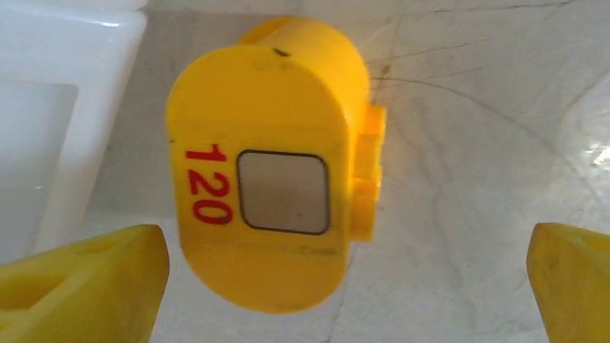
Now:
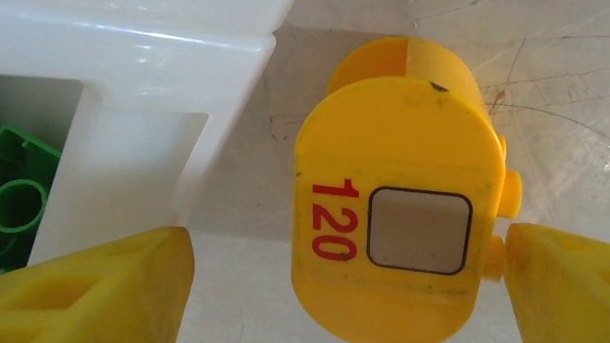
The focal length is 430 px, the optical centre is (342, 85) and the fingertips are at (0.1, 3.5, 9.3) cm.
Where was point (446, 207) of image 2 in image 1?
[305, 167]
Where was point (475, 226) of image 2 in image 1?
[333, 185]
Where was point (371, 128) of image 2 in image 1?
[226, 94]
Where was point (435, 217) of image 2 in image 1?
[295, 178]
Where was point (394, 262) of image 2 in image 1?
[267, 224]
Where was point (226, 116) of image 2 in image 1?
[98, 88]
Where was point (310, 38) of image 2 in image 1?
[209, 22]
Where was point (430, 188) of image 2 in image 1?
[288, 150]
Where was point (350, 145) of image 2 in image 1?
[211, 111]
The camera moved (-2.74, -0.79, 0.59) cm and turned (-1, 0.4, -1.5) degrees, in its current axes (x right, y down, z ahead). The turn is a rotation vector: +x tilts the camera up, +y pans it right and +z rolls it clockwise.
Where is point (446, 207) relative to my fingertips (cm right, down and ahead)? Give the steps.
In image 1: (305, 167)
Lens distortion: small
Without the rotation = (305, 167) rotated by (1, -0.4, 1.5) degrees = (300, 158)
Disparity in x = 300 - 446 = -146 px
Pixels from centre = 300 - 342 = -42 px
Depth = (focal length * move right - pixels from centre * move ahead) / disparity = (430 * (-2.74) - (-42) * 0.59) / (-146) = (-1178.2 - (-24.78)) / (-146) = -1153.42 / (-146) = 7.9 cm
Right of the camera = (x - centre x) * depth / focal length = (446 - 342) * 7.9 / 430 = 1.9 cm
Down from the camera = (y - centre y) * depth / focal length = (207 - 85) * 7.9 / 430 = 2.2 cm
Offset = (right, down, depth) - fingertips = (1.9, 2.2, 7.9) - (0.1, 3.5, 9.3) = (1.8, -1.3, -1.4) cm
Between the fingers? maybe
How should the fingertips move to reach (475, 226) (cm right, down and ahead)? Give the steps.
In image 1: (333, 185)
Lens distortion: small
Without the rotation = (333, 185) rotated by (1, -0.4, 1.5) degrees = (328, 177)
Disparity in x = 328 - 475 = -147 px
Pixels from centre = 328 - 342 = -14 px
Depth = (focal length * move right - pixels from centre * move ahead) / disparity = (430 * (-2.74) - (-14) * 0.59) / (-147) = (-1178.2 - (-8.26)) / (-147) = -1169.94 / (-147) = 8.0 cm
Right of the camera = (x - centre x) * depth / focal length = (475 - 342) * 8.0 / 430 = 2.5 cm
Down from the camera = (y - centre y) * depth / focal length = (226 - 85) * 8.0 / 430 = 2.6 cm
Offset = (right, down, depth) - fingertips = (2.5, 2.6, 8.0) - (0.1, 3.5, 9.3) = (2.4, -0.9, -1.3) cm
Between the fingers? maybe
